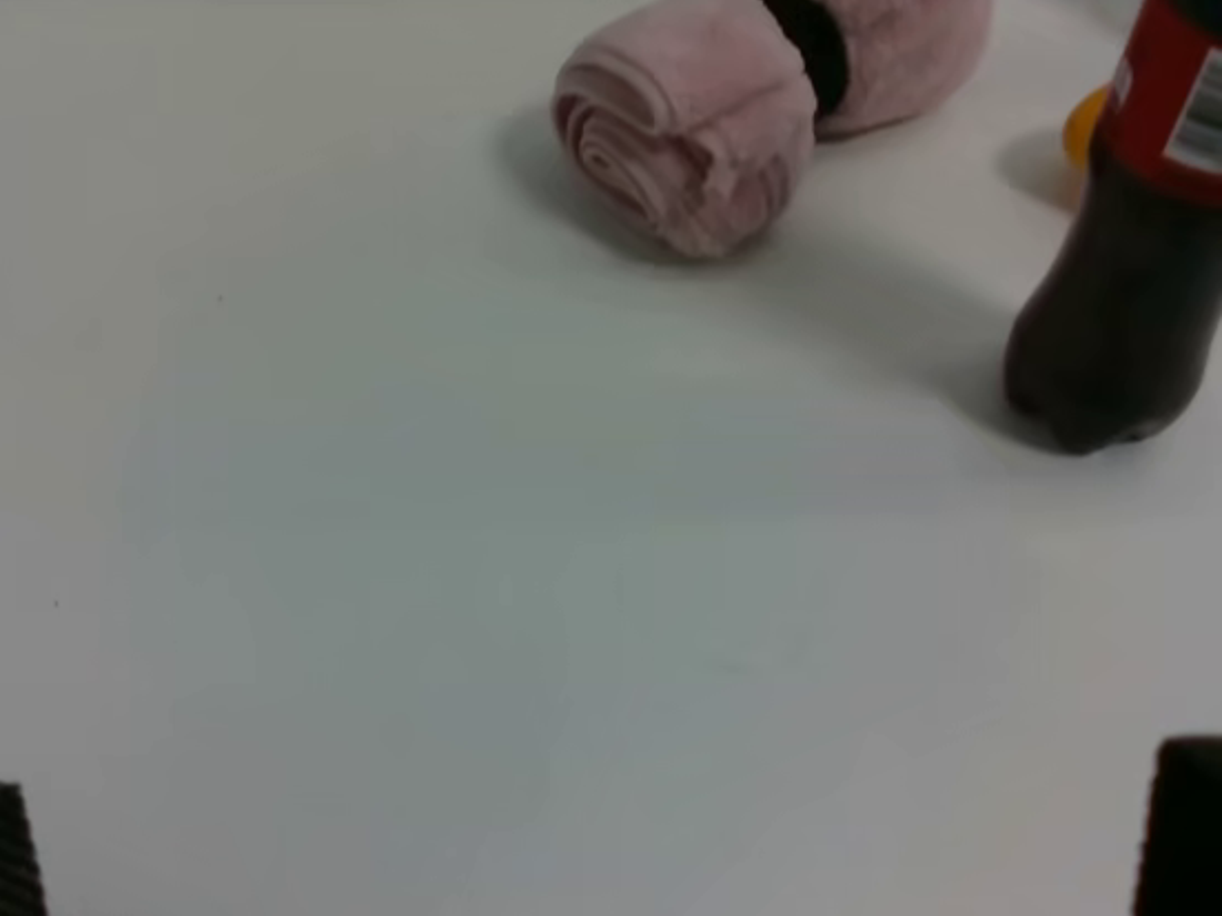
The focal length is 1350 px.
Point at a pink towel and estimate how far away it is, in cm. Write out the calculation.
Location: (681, 107)
Edges: (621, 21), (770, 220)
Span in pixels = sqrt((770 - 621)**2 + (220 - 21)**2) = 249 px
Physical span ~ 8.8 cm
Distance from the camera = focal length * physical span / span in pixels = 1350 * 8.8 / 249 = 47.7 cm
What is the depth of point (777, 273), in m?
0.513
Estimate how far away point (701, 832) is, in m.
0.374
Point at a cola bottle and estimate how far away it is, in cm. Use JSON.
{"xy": [1112, 340], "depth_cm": 42.0}
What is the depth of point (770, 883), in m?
0.364
